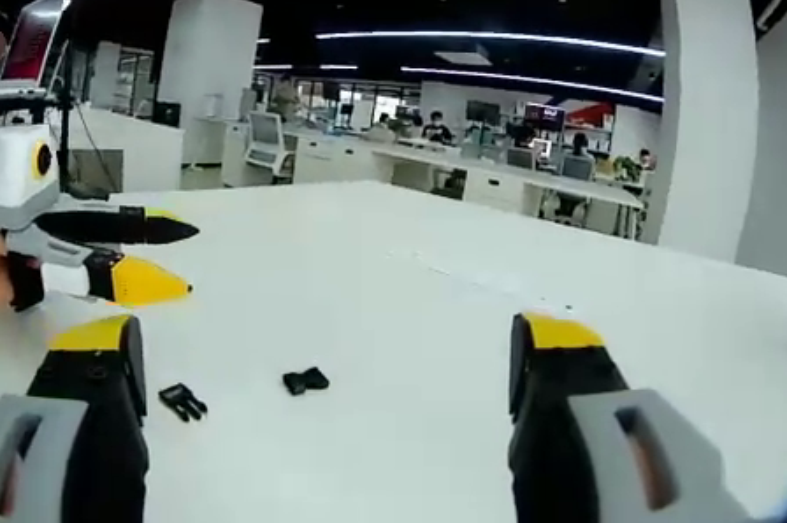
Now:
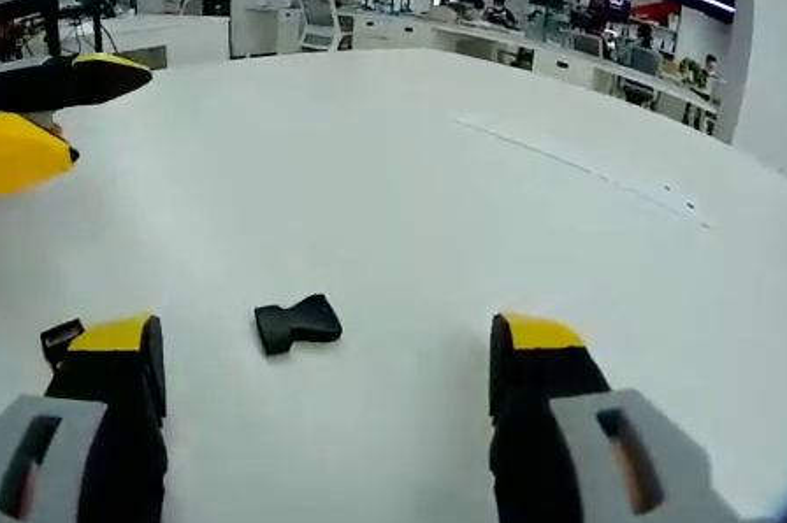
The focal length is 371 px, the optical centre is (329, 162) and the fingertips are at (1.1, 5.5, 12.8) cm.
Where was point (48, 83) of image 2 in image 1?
[126, 227]
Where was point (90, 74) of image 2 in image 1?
[157, 226]
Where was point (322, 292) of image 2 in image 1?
[316, 366]
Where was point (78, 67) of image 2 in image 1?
[149, 220]
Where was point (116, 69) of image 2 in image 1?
[175, 224]
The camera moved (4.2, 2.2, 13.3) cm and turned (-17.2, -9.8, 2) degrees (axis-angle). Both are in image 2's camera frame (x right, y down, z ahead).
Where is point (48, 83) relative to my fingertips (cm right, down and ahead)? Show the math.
Same point in image 1: (126, 227)
Lens distortion: too large to triangulate
Depth by eye ≈ 15.9 cm
Right of the camera ≈ -15.6 cm
Down from the camera ≈ -4.4 cm
From the fingertips = (right, down, depth) - fingertips = (-15.6, -4.4, 15.9) - (1.1, 5.5, 12.8) = (-16.7, -9.9, 3.1) cm
Between the fingers? no
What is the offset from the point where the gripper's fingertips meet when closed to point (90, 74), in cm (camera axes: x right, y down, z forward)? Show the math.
Same point in image 1: (157, 226)
Lens distortion: too large to triangulate
Depth by eye ≈ 16.7 cm
Right of the camera ≈ -13.0 cm
Down from the camera ≈ -4.8 cm
From the fingertips = (right, down, depth) - fingertips = (-13.0, -4.8, 16.7) - (1.1, 5.5, 12.8) = (-14.1, -10.3, 3.9) cm
Between the fingers? no
